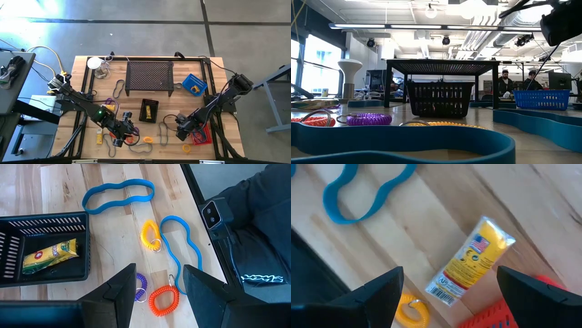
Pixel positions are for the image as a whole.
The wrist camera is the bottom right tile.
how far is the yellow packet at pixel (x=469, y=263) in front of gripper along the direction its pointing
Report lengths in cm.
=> 2.0 cm
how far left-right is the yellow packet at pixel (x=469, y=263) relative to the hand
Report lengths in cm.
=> right by 1.6 cm
